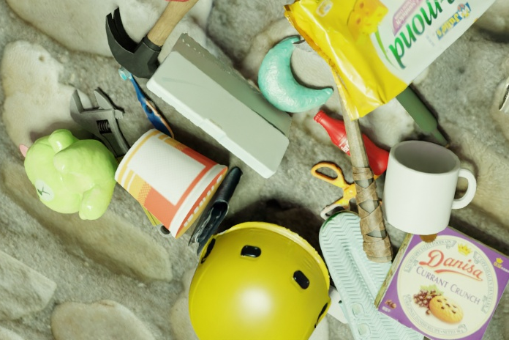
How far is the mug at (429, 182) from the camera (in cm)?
88.9
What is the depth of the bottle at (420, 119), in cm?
88.7
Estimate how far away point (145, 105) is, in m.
0.99
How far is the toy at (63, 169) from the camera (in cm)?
101.8
